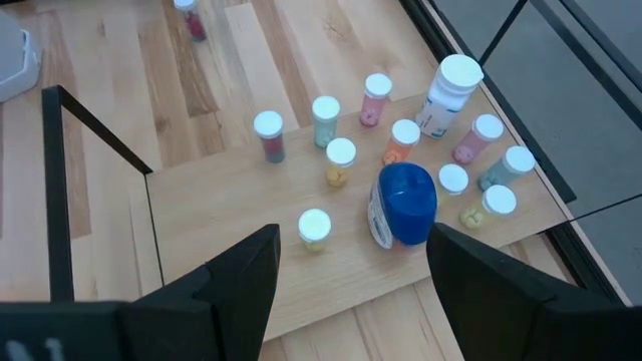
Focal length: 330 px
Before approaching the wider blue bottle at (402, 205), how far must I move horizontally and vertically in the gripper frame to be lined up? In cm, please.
right: 4.7, then down: 4.7

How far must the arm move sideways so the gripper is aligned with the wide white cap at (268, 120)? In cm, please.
left: 6.3

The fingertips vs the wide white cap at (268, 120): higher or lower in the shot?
lower

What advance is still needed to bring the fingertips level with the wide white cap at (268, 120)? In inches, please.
8.2

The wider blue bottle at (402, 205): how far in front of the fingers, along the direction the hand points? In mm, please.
127

